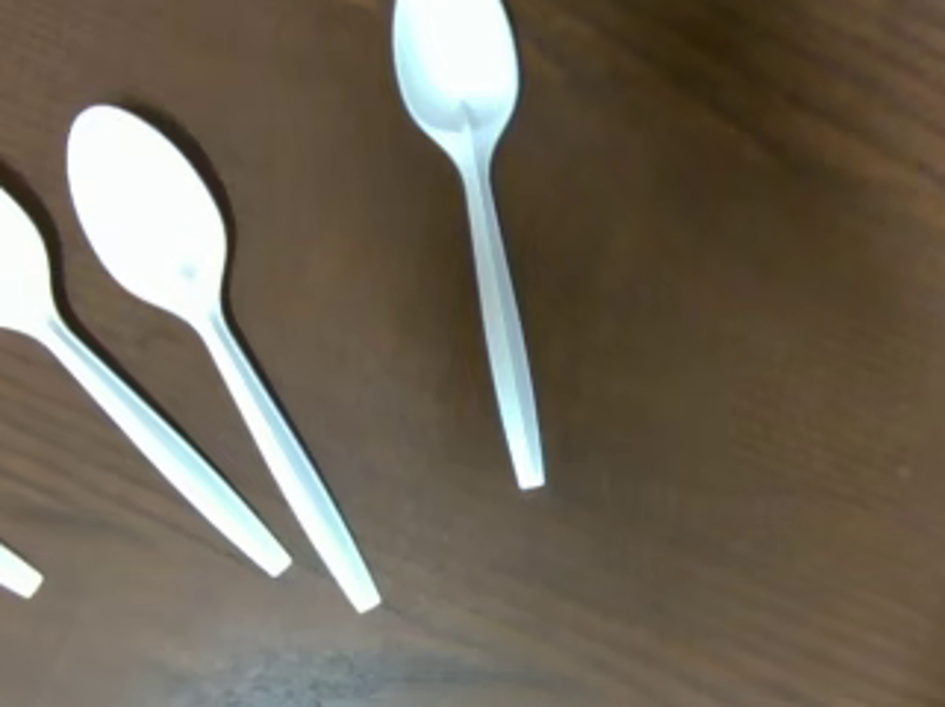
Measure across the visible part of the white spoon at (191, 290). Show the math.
Real span: about 17.1 cm
Opposite edges: (88, 109), (371, 605)
Span in pixels = sqrt((371 - 88)^2 + (605 - 109)^2) = 571 px
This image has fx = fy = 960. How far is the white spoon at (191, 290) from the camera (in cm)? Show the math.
Distance = focal length * real span / span in pixels = 960 * 17.1 / 571 = 28.7 cm
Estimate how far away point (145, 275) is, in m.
0.29
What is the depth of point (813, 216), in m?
0.32
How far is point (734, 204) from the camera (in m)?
0.31
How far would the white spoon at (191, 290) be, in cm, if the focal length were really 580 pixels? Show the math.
Distance = focal length * real span / span in pixels = 580 * 17.1 / 571 = 17.4 cm
